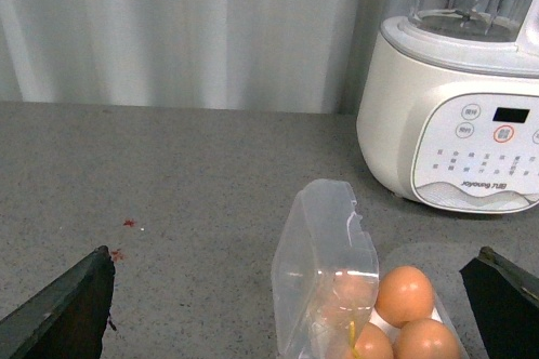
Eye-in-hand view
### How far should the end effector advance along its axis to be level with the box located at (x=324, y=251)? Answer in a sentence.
Ignoring sideways offset, the box located at (x=324, y=251) is ahead of the fingertips along the gripper's pointing direction by 8.5 cm.

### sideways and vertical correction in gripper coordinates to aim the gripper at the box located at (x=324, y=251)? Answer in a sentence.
In the gripper frame, pointing the fingers straight at the box located at (x=324, y=251) calls for a shift of 2.7 cm to the right and 6.9 cm down.

